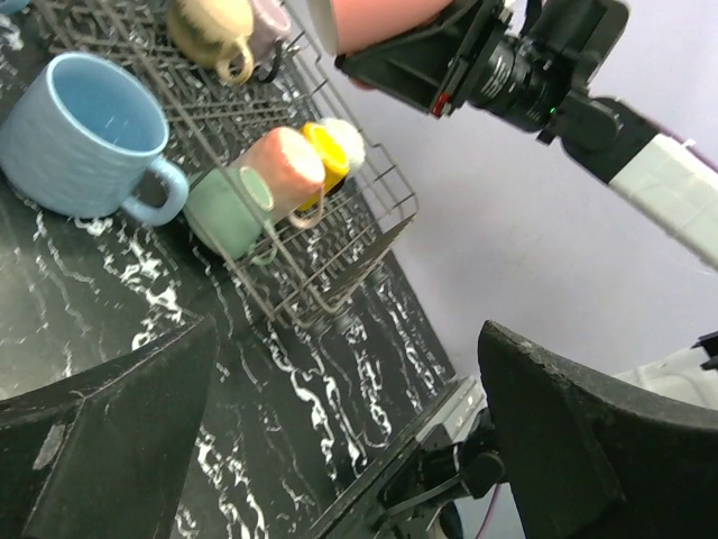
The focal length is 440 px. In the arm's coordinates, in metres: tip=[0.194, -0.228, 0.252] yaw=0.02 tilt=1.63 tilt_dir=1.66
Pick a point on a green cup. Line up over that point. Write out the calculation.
Green cup: at (215, 204)
Going straight down, the gripper lands at: (46, 488)
Error right in the picture ≈ 0.012 m
Error up in the picture ≈ 0.242 m
Picture right, in the arm's axes = (cos(yaw), sin(yaw)) = (cos(0.02), sin(0.02)) = (1.000, 0.020)
Picture up, in the arm's axes = (-sin(yaw), cos(yaw)) = (-0.020, 1.000)
Move = error right · picture right + error up · picture up = 0.012 · (1.000, 0.020) + 0.242 · (-0.020, 1.000) = (0.007, 0.242) m
Goal = tip + move = (0.194, -0.228) + (0.007, 0.242) = (0.201, 0.014) m
Distance to move = √(0.007² + 0.242²) = 0.242 m
Already lined up (within 0.02 m)? 0.242 ≥ 0.02, so no
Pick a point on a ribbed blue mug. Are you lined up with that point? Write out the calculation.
Ribbed blue mug: at (53, 156)
Going straight down, the gripper lands at: (46, 488)
Error right in the picture ≈ -0.108 m
Error up in the picture ≈ 0.182 m
Picture right, in the arm's axes = (cos(yaw), sin(yaw)) = (cos(0.02), sin(0.02)) = (1.000, 0.020)
Picture up, in the arm's axes = (-sin(yaw), cos(yaw)) = (-0.020, 1.000)
Move = error right · picture right + error up · picture up = -0.108 · (1.000, 0.020) + 0.182 · (-0.020, 1.000) = (-0.112, 0.180) m
Goal = tip + move = (0.194, -0.228) + (-0.112, 0.180) = (0.082, -0.048) m
Distance to move = √((-0.112)² + 0.180²) = 0.212 m
Lined up (within 0.02 m)? 0.212 ≥ 0.02, so no
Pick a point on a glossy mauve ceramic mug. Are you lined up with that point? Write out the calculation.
Glossy mauve ceramic mug: at (348, 25)
Going straight down, the gripper lands at: (46, 488)
Error right in the picture ≈ -0.022 m (measured in the arm's xy plane; from this camera angle, the point appears right of the landing spot)
Error up in the picture ≈ 0.242 m
Picture right, in the arm's axes = (cos(yaw), sin(yaw)) = (cos(0.02), sin(0.02)) = (1.000, 0.020)
Picture up, in the arm's axes = (-sin(yaw), cos(yaw)) = (-0.020, 1.000)
Move = error right · picture right + error up · picture up = -0.022 · (1.000, 0.020) + 0.242 · (-0.020, 1.000) = (-0.027, 0.242) m
Goal = tip + move = (0.194, -0.228) + (-0.027, 0.242) = (0.167, 0.014) m
Distance to move = √((-0.027)² + 0.242²) = 0.244 m
Lined up (within 0.02 m)? 0.244 ≥ 0.02, so no
